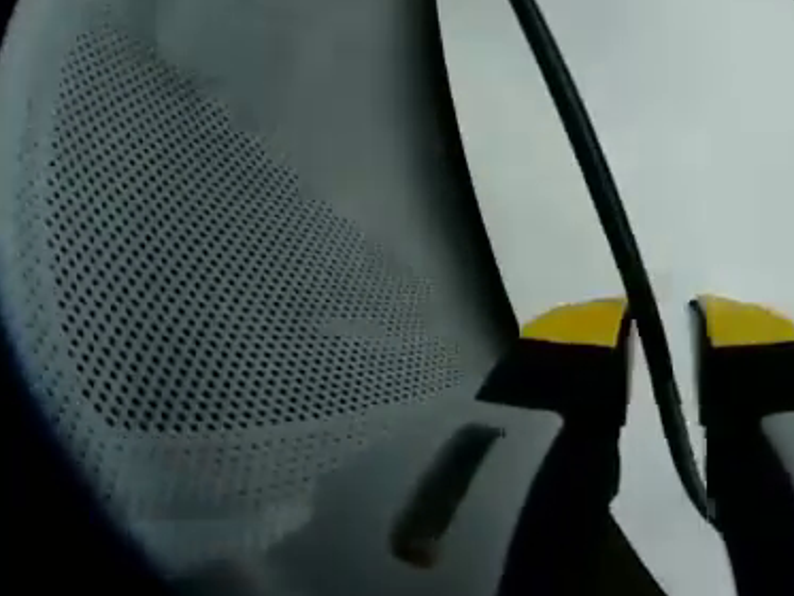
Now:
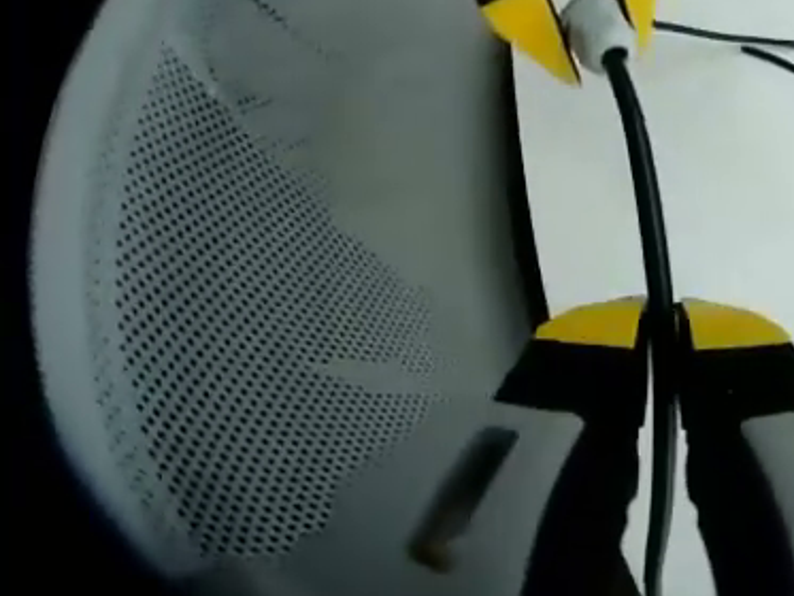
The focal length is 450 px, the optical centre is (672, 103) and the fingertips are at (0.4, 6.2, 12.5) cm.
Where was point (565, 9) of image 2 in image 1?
out of view
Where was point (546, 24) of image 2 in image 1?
out of view
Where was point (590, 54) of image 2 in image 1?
out of view
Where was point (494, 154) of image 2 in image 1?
[421, 93]
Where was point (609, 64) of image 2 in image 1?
out of view
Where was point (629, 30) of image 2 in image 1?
out of view
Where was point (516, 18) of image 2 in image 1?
out of view
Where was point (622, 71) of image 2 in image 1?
out of view
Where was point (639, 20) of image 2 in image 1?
out of view
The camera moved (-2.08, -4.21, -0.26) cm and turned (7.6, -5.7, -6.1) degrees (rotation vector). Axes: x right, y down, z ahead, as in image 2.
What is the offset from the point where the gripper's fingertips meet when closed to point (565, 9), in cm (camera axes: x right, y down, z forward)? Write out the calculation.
Same point in image 1: out of view, so can't triangulate
Estimated depth ≈ 14.9 cm
Right of the camera ≈ -3.7 cm
Down from the camera ≈ -3.2 cm
Offset = (right, down, depth) - fingertips = (-3.7, -3.2, 14.9) - (0.4, 6.2, 12.5) = (-4.1, -9.4, 2.4) cm
Is that point where the fingertips would close? no
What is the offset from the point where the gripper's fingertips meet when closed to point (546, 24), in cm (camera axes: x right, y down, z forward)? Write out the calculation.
Same point in image 1: out of view, so can't triangulate
Estimated depth ≈ 14.0 cm
Right of the camera ≈ -4.1 cm
Down from the camera ≈ -2.6 cm
Offset = (right, down, depth) - fingertips = (-4.1, -2.6, 14.0) - (0.4, 6.2, 12.5) = (-4.5, -8.8, 1.5) cm
Is that point where the fingertips would close? no
